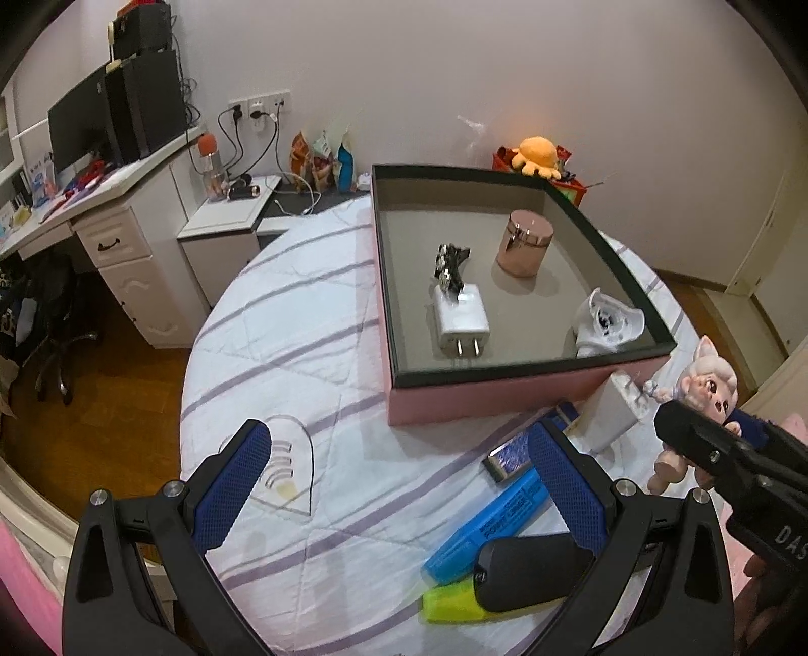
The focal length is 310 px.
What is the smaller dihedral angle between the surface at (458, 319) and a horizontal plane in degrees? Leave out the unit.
4
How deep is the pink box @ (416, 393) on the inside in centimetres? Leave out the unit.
5.2
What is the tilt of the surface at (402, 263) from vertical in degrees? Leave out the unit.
89
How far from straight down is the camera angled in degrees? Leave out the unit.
40
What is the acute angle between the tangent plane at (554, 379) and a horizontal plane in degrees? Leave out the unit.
85
